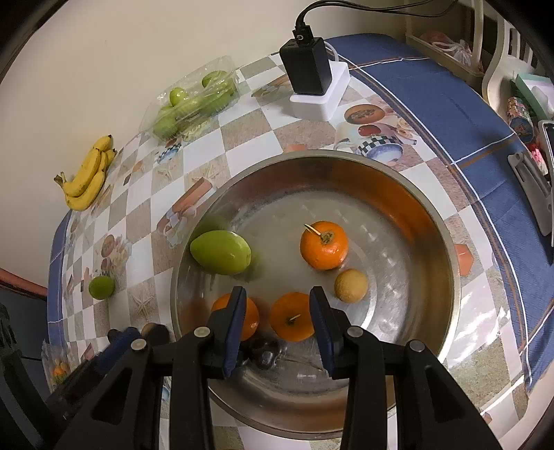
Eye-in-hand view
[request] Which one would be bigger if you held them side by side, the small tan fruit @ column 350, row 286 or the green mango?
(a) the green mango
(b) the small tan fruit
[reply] (a)
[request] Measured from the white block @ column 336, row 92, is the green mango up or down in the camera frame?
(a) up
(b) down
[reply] (b)
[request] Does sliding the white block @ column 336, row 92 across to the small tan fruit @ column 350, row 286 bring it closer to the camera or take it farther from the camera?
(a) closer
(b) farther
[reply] (a)
